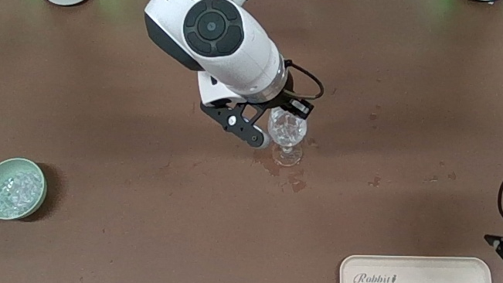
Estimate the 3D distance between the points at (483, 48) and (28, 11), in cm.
113.8
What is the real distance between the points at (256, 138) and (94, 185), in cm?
54.7
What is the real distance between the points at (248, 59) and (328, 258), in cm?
59.2
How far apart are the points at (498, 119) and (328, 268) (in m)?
0.52
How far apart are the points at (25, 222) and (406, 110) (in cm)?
88.1
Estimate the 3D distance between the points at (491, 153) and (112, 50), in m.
0.92
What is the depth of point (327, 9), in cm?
127.7
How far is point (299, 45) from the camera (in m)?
1.24
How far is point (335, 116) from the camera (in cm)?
117.4
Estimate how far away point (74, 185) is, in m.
1.13
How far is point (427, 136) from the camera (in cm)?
115.2
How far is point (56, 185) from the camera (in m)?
1.13
